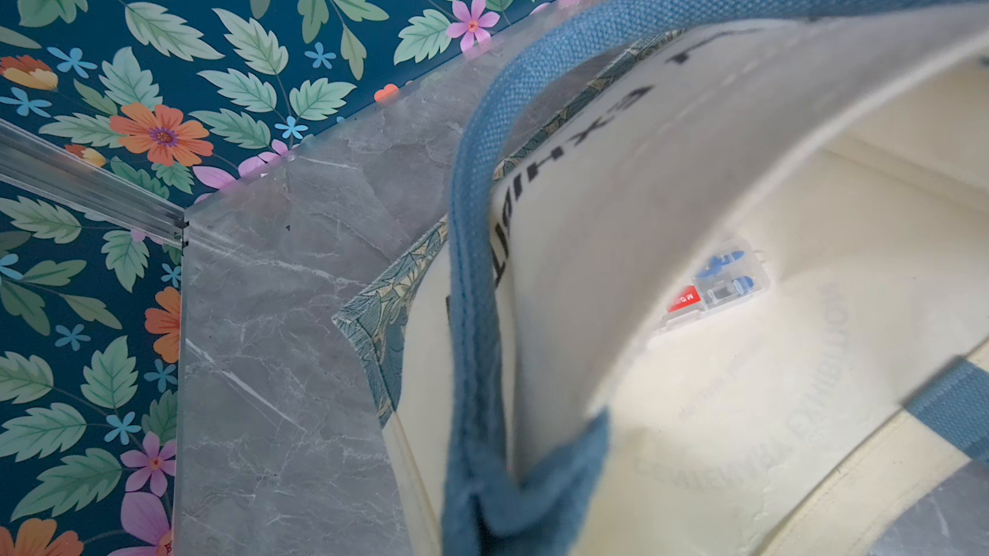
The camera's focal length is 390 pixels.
fingertips → the light blue woven strap handle at pixel (x=508, y=526) ... 2.1cm
